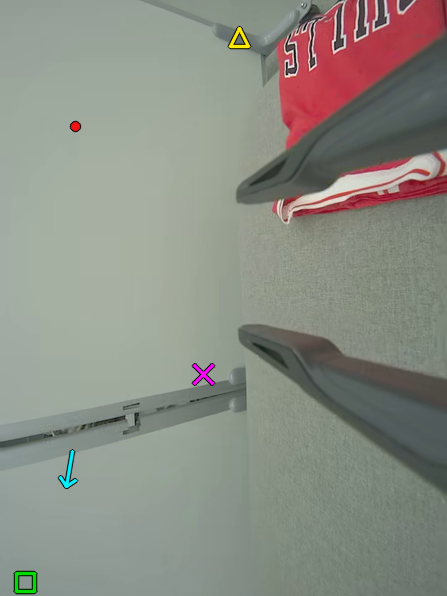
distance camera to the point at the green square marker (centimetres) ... 60.2
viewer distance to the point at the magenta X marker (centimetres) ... 76.6
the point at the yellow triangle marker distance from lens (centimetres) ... 79.0
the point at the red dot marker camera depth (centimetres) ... 62.4
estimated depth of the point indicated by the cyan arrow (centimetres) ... 63.5
